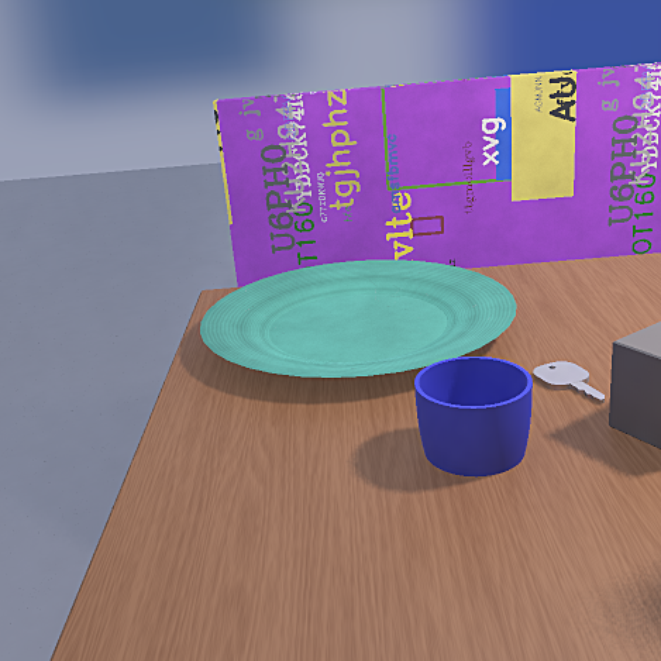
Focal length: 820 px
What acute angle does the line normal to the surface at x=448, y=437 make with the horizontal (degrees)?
about 4 deg
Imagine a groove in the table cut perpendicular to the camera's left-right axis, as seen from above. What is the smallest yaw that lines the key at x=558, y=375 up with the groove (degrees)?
about 19 deg
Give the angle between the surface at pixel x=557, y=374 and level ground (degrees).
about 1 deg
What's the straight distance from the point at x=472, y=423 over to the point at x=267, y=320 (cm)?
about 24 cm
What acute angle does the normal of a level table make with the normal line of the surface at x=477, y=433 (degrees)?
about 87 deg
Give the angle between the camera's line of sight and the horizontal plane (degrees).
about 22 deg
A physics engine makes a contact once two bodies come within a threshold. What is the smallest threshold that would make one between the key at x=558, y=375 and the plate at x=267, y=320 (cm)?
about 3 cm
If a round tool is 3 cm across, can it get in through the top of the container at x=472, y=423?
yep
